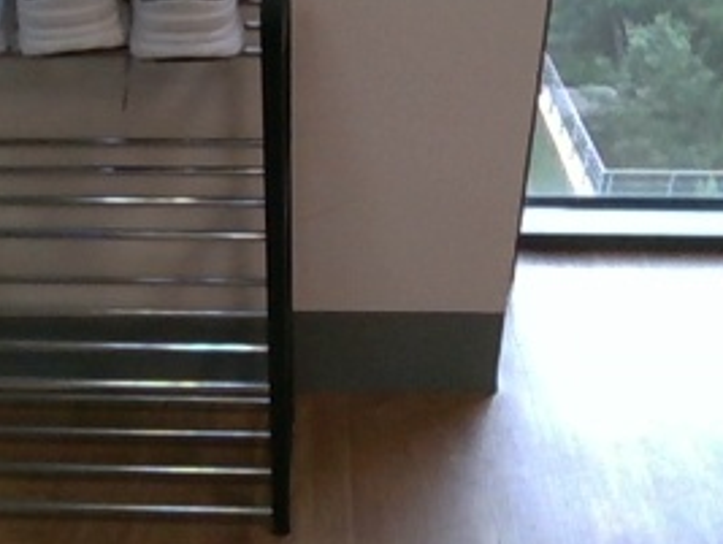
What's the distance from my viewpoint to the spot at pixel (x=588, y=428) in cm?
123

Tell me the distance between the camera and the spot at pixel (x=345, y=474). In cm, please.
115

Camera distance of the spot at pixel (x=697, y=93) in cm?
146

Judge whether the spot at pixel (x=174, y=109) lies more than 220 cm away from the camera. (yes/no)
no

